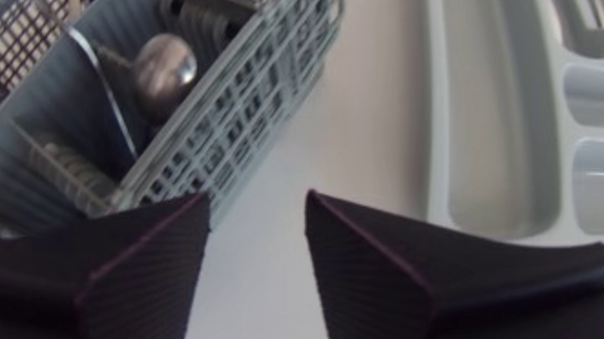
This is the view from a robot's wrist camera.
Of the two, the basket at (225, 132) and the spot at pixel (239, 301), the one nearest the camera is the basket at (225, 132).
